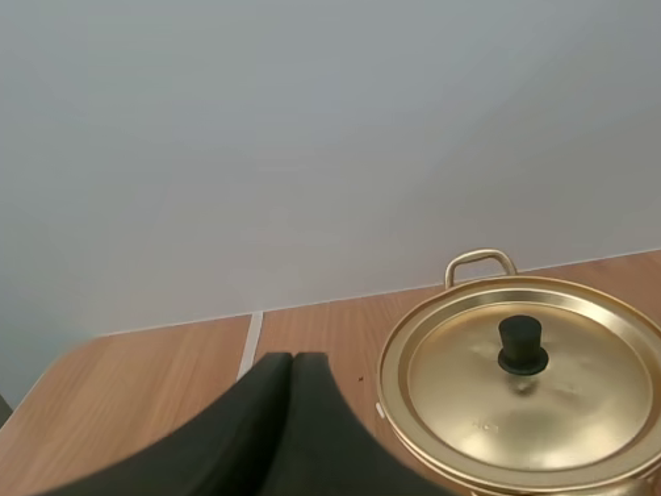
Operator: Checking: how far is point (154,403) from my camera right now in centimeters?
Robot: About 44.6 centimetres.
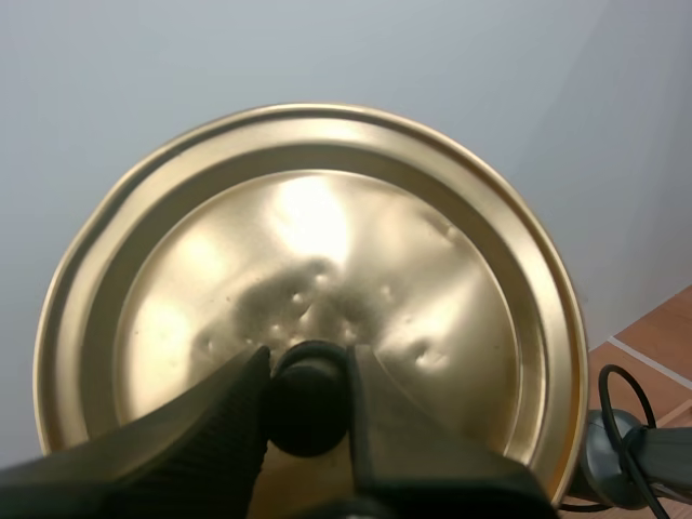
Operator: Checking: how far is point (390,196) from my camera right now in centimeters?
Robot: About 15.2 centimetres.
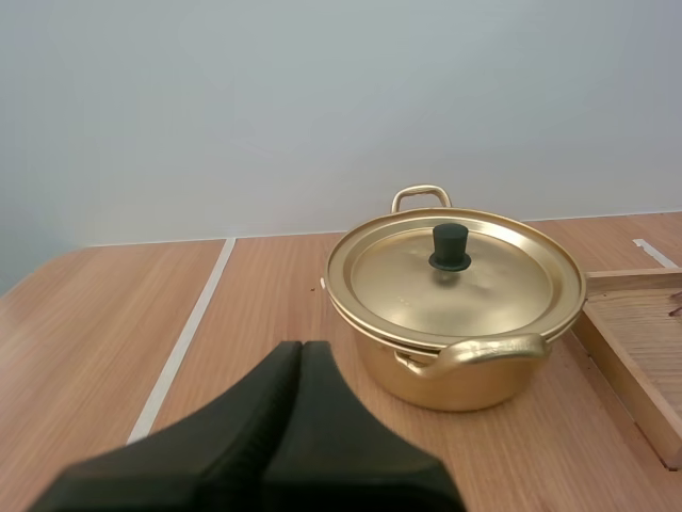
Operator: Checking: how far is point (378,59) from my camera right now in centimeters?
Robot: About 40.1 centimetres.
